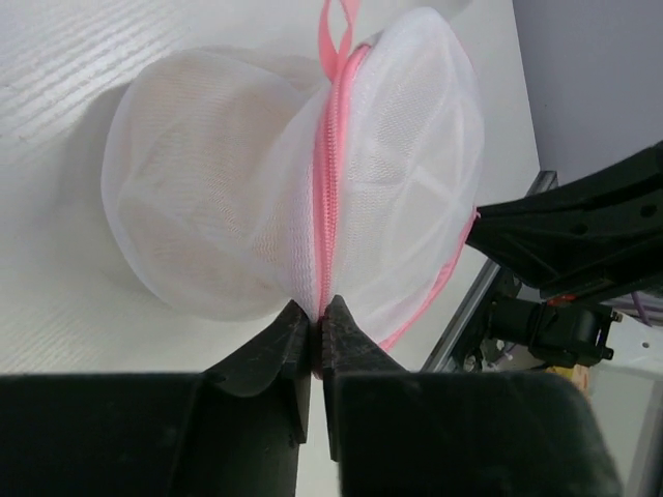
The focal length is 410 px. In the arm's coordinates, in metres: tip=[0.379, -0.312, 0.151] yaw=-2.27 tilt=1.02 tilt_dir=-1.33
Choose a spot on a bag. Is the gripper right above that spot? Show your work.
Bag: at (414, 177)
Spot straight below the gripper: (168, 261)
Offset right in the image ≈ 0.048 m
Offset up in the image ≈ 0.046 m
Image right, in the arm's axes = (cos(yaw), sin(yaw)) = (cos(-2.27), sin(-2.27)) = (-0.644, -0.765)
Image up, in the arm's axes = (-sin(yaw), cos(yaw)) = (0.765, -0.644)
Move = offset right × image right + offset up × image up = 0.048 × (-0.644, -0.765) + 0.046 × (0.765, -0.644) = (0.004, -0.066) m
Goal = tip + move = (0.379, -0.312) + (0.004, -0.066) = (0.383, -0.378) m
Length of the move = √(0.004² + (-0.066)²) = 0.066 m
Lined up (within 0.02 m)? 0.066 ≥ 0.02, so no
